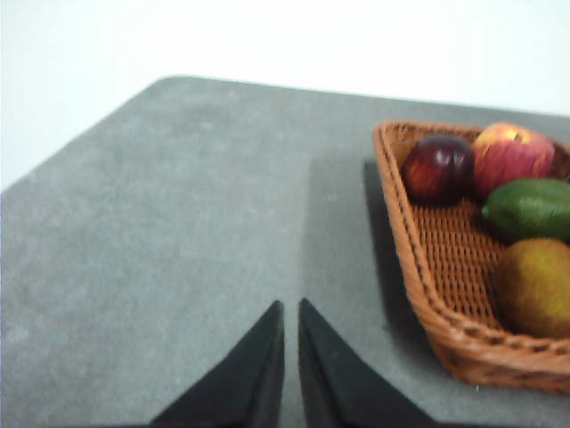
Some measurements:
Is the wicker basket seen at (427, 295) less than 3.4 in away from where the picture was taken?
no
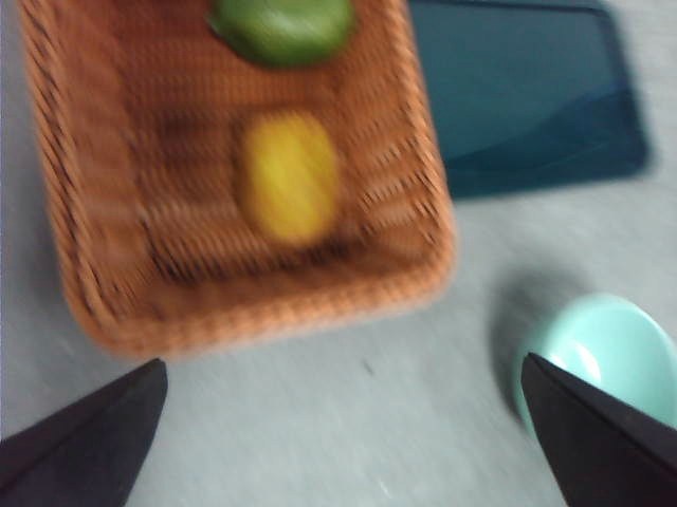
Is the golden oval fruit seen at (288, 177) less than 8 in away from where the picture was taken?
no
